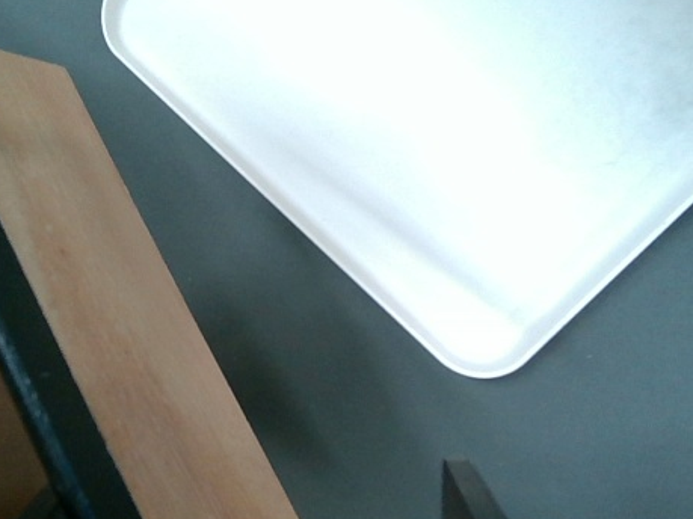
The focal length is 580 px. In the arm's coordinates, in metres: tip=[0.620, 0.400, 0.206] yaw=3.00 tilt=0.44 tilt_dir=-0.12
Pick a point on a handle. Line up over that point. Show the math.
Handle: at (9, 362)
Spot straight below the gripper: (264, 470)
Offset right in the image ≈ -0.034 m
Offset up in the image ≈ 0.040 m
Image right, in the arm's axes = (cos(yaw), sin(yaw)) = (cos(3.00), sin(3.00)) = (-0.990, 0.141)
Image up, in the arm's axes = (-sin(yaw), cos(yaw)) = (-0.141, -0.990)
Move = offset right · image right + offset up · image up = -0.034 · (-0.990, 0.141) + 0.040 · (-0.141, -0.990) = (0.028, -0.044) m
Goal = tip + move = (0.620, 0.400) + (0.028, -0.044) = (0.648, 0.356) m
Distance to move = √(0.028² + (-0.044)²) = 0.052 m
Lined up before moving (within 0.02 m)? 0.052 ≥ 0.02, so no
